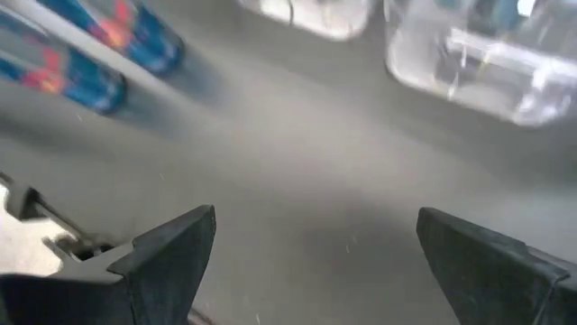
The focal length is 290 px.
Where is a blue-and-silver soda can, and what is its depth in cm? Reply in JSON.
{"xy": [42, 63], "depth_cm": 23.6}
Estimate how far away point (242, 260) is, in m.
0.273
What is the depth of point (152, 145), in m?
0.309
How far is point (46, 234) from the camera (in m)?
0.326
